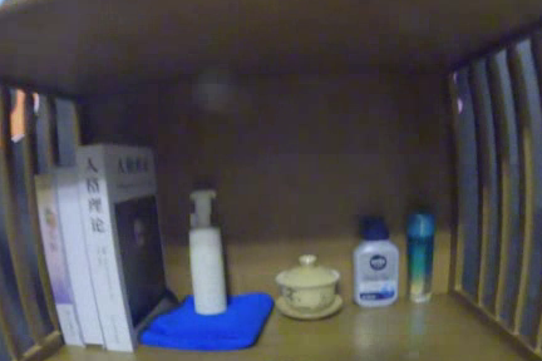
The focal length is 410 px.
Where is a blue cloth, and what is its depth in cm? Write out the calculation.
Pixel: (185, 329)
Edge pixels: (146, 328), (266, 320)
Apparent span = sqrt((266 - 146)^2 + (328 - 320)^2) = 120 px
True span ≈ 14.8 cm
Depth = focal length * true span / apparent span = 410 * 14.8 / 120 = 50.6 cm
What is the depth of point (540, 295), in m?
0.302
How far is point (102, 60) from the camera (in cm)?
37.0
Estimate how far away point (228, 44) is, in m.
0.368
